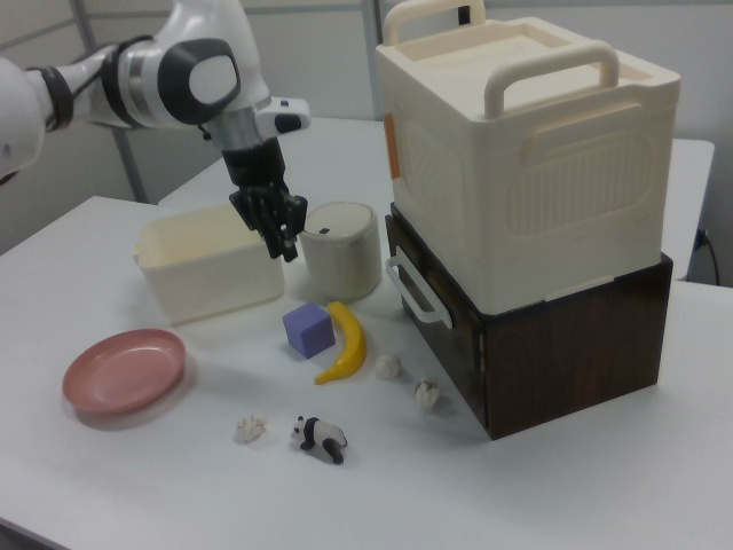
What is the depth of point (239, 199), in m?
0.974
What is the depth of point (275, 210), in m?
0.926
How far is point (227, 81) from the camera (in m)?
0.784
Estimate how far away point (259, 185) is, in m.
0.895
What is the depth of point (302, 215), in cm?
92.5
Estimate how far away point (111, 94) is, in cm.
77.9
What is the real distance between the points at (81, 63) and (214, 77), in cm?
15.7
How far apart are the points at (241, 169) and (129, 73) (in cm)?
18.2
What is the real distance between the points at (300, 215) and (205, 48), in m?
0.248
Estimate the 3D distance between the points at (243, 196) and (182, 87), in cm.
24.4
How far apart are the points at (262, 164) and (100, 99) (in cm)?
20.4
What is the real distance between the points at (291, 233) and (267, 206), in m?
0.047
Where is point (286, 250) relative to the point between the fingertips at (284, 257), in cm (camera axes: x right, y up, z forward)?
0.6, 0.9, -2.6
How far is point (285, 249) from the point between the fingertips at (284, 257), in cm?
3.0
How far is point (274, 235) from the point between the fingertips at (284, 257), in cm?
3.4
